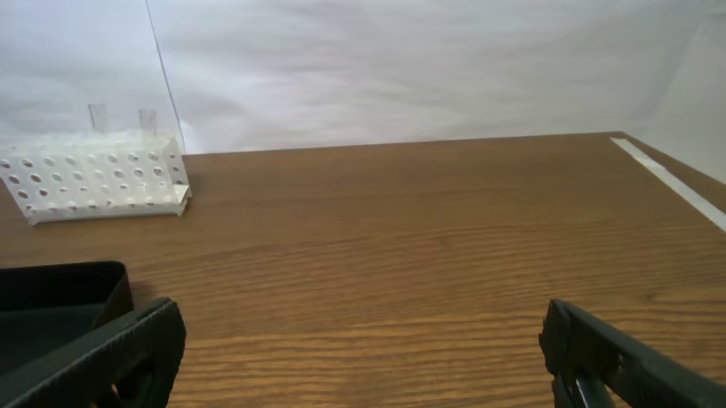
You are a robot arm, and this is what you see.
The horizontal offset in the image from the tool tip to the rack located at (96, 176) is 323 millimeters left.
The tray located at (57, 295) lies to the gripper's left.
The fingertips would draw even with the rack located at (96, 176) after a forward move of 282 millimeters.
In the gripper's forward direction, the gap from the tips to the tray located at (57, 295) measures 139 millimeters.
